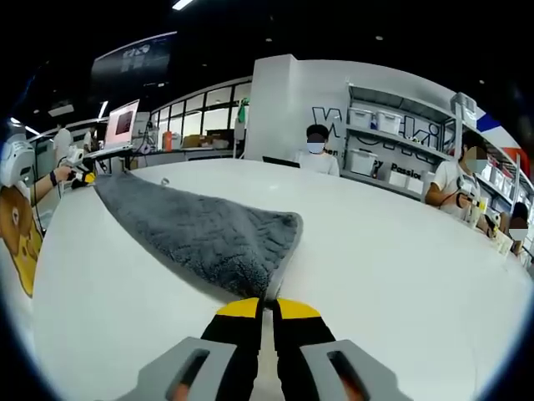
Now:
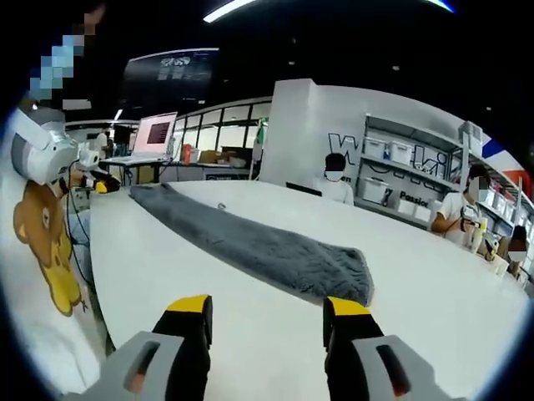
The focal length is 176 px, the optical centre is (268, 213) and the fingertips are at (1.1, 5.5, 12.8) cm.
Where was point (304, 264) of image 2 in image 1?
[203, 231]
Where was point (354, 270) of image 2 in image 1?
[276, 242]
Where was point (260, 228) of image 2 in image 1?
[188, 198]
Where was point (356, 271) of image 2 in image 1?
[278, 243]
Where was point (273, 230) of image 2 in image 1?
[200, 199]
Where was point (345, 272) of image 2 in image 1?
[253, 242]
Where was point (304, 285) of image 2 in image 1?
[181, 257]
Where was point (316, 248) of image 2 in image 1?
[235, 213]
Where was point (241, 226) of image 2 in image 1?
[168, 199]
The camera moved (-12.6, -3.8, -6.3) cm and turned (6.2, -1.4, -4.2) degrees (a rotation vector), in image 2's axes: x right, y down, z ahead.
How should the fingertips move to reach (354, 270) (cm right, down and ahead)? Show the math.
Match in image 1: (276, 242)
Lens distortion: too large to triangulate
Estimated depth ≈ 23.2 cm
Right of the camera ≈ 12.9 cm
Down from the camera ≈ 8.5 cm
From the fingertips = (right, down, depth) - fingertips = (12.9, 8.5, 23.2) - (1.1, 5.5, 12.8) = (11.8, 3.0, 10.4) cm
Between the fingers? no
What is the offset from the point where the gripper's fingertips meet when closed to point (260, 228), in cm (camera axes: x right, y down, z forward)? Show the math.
Match in image 1: (188, 198)
Lens distortion: too large to triangulate
Estimated depth ≈ 36.5 cm
Right of the camera = (x - centre x) * depth / focal length = (260 - 268) * 36.5 / 176 = -1.7 cm
Down from the camera = (y - centre y) * depth / focal length = (228 - 213) * 36.5 / 176 = 3.1 cm
From the fingertips = (right, down, depth) - fingertips = (-1.7, 3.1, 36.5) - (1.1, 5.5, 12.8) = (-2.8, -2.4, 23.7) cm
Between the fingers? no
